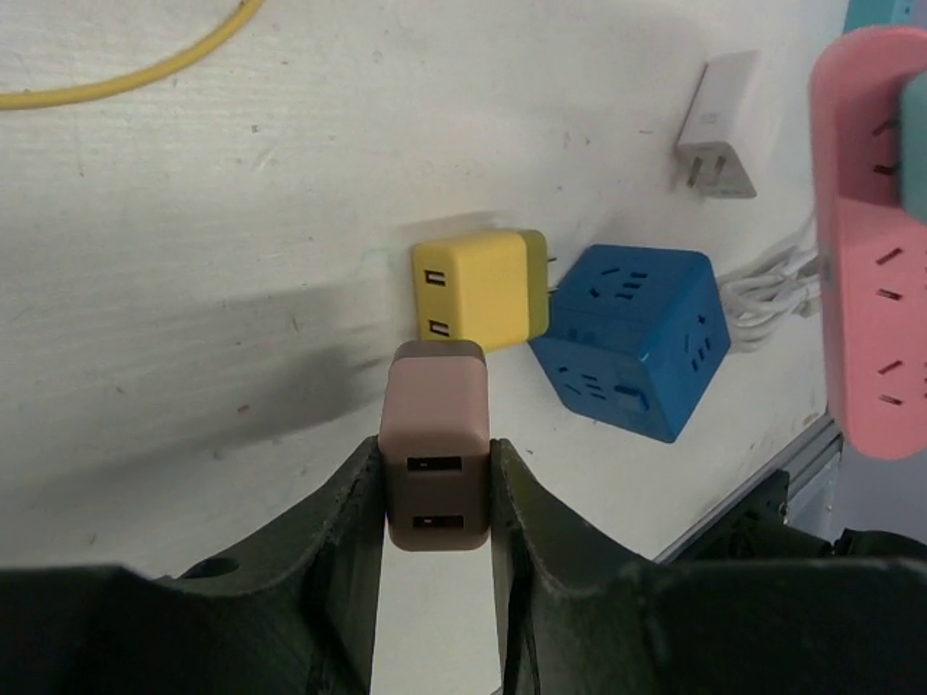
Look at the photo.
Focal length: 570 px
**Question:** If a text caption were centered exactly between the blue cube socket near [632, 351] and the yellow charger, on which side of the caption would the blue cube socket be: left or right?
A. right B. left
**Answer:** A

**Question:** Of two statements, 'the blue cube socket is left of the centre' and 'the blue cube socket is right of the centre', which is false, the second or the first?
A. the second B. the first
**Answer:** B

